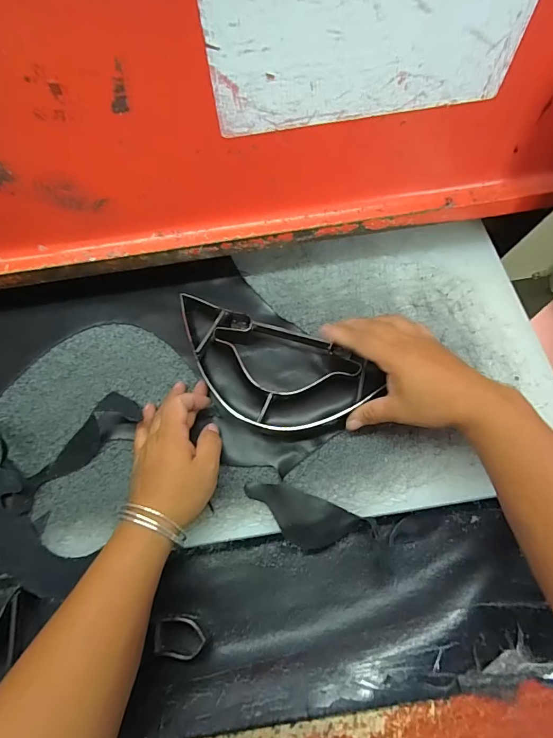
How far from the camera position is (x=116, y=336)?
0.470m

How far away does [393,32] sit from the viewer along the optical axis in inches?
11.70

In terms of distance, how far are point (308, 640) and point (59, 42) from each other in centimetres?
51.5

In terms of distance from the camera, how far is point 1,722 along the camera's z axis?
9.41 inches

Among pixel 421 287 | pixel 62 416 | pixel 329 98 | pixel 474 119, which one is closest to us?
pixel 329 98

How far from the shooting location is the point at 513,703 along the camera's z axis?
334mm

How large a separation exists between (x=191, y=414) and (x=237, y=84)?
288 millimetres

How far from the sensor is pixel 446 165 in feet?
1.372

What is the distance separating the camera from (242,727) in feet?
1.066

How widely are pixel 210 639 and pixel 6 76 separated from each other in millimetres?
487

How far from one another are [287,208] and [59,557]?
41.5 cm

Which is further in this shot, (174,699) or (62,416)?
(62,416)

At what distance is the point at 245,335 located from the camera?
1.482 ft

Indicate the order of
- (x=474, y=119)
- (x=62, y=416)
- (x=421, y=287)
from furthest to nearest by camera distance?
1. (x=421, y=287)
2. (x=62, y=416)
3. (x=474, y=119)

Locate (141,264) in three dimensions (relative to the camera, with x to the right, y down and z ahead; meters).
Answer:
(-0.151, -0.117, 0.444)

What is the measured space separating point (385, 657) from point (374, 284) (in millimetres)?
381

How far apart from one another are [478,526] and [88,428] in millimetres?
407

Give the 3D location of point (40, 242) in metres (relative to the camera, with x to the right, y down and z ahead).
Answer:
(-0.252, -0.135, 0.424)

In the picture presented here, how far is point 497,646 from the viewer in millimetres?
348

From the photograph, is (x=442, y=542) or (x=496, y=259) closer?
(x=442, y=542)

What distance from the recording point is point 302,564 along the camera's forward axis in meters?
0.399

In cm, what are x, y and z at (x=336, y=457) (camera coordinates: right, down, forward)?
(6.1, 9.0, 40.4)

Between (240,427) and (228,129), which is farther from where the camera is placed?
(240,427)
